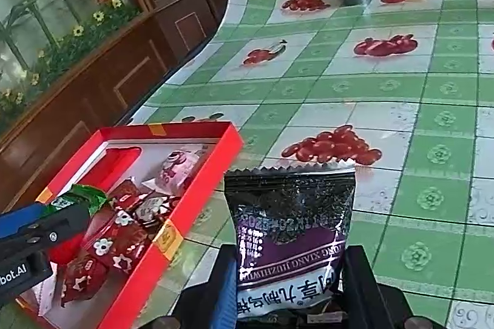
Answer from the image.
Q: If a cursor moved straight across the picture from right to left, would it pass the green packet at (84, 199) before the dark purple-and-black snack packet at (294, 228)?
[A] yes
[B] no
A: B
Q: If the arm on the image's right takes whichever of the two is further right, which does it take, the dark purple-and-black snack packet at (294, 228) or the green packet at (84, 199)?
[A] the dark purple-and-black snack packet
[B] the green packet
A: A
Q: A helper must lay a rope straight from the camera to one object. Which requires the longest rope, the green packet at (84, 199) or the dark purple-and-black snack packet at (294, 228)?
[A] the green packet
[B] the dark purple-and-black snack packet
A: A
